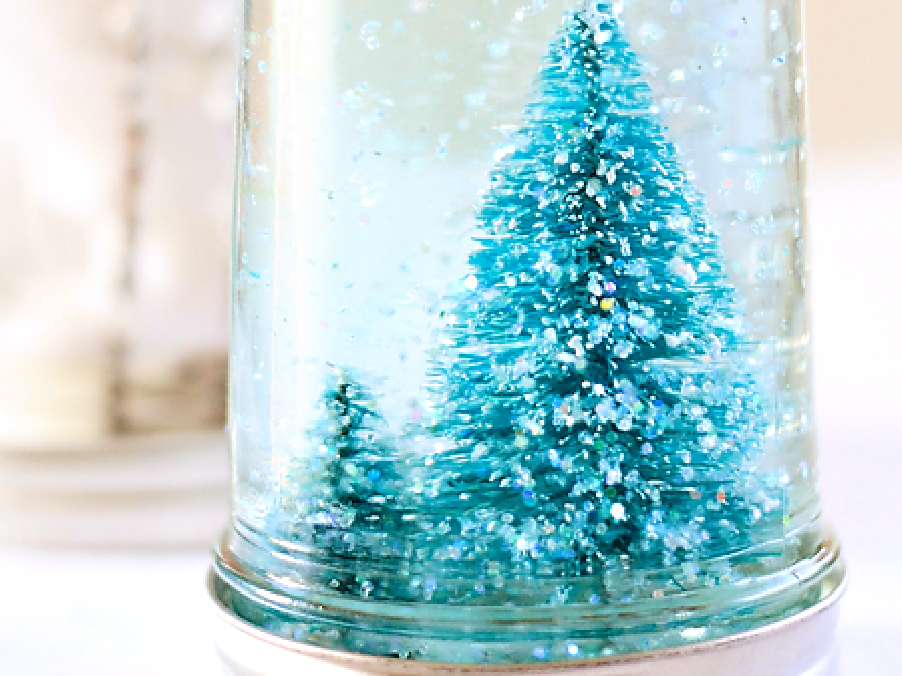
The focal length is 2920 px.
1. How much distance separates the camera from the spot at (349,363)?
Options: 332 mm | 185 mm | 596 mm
332 mm
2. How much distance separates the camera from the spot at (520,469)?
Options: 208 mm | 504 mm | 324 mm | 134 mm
324 mm
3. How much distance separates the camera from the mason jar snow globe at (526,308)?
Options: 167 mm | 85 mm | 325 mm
325 mm
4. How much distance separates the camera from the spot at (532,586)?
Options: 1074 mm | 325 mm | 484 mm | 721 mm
325 mm
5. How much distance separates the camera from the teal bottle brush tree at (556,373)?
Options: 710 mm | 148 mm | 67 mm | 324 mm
324 mm
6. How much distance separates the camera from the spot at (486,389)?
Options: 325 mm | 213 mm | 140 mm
325 mm
